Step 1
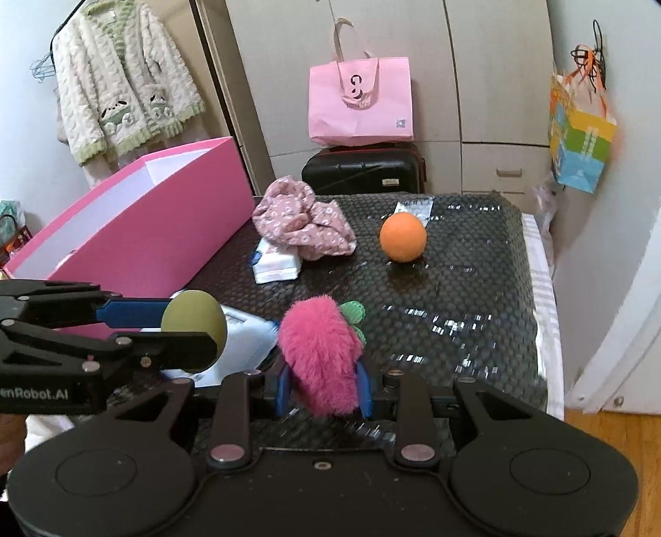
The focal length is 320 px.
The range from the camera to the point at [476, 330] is twenty-one centimetres.
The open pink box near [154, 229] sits twenty-eight centimetres from the camera.
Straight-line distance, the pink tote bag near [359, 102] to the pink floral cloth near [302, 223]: seventy-four centimetres.
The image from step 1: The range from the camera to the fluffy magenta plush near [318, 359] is thirteen centimetres.
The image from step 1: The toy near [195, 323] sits sixteen centimetres from the camera.
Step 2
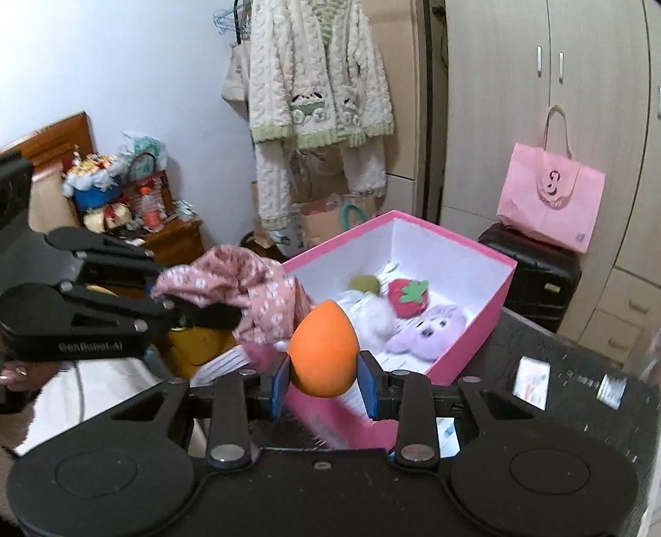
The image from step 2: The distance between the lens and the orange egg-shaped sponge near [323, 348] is fourteen centimetres.
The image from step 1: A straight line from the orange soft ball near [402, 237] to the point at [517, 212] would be sixteen centimetres long.
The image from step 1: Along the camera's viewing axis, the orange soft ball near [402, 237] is twenty-six centimetres out.
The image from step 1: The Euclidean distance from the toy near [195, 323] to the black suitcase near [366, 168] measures eighty-one centimetres.
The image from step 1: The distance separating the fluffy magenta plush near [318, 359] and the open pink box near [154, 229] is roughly twenty-four centimetres.
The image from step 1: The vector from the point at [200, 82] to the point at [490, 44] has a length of one hundred eight centimetres.
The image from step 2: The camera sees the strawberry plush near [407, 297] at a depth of forty-two centimetres.
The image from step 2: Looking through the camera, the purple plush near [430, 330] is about thirty-six centimetres away.
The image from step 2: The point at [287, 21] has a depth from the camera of eighty-one centimetres.
